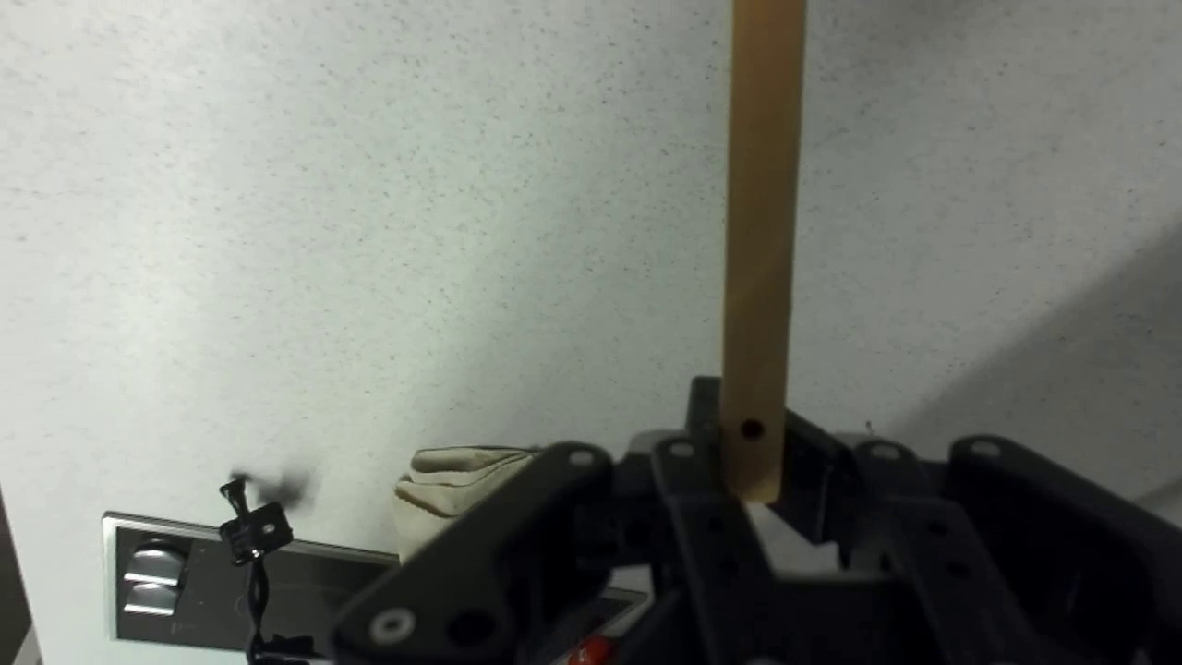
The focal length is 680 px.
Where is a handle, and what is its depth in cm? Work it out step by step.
Pixel: (762, 232)
Edges: (725, 250), (793, 252)
Span in pixels = √((793 - 725)² + (252 - 250)²) = 68 px
Physical span ≈ 1.2 cm
Depth = focal length × physical span / span in pixels = 680 × 1.2 / 68 = 12.0 cm
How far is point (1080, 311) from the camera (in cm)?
41.7
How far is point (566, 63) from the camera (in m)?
0.29
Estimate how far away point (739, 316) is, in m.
0.12
